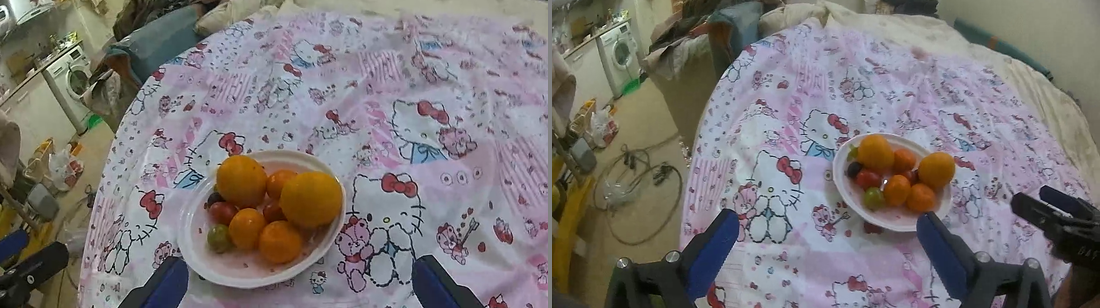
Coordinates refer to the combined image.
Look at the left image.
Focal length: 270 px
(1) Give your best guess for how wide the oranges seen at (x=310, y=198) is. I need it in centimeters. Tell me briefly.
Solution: To grasp the oranges seen at (x=310, y=198), the gripper must open about 6.3 cm.
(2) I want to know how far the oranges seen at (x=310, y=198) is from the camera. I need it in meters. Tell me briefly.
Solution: The estimated depth of the oranges seen at (x=310, y=198) from the camera is 0.259 m.
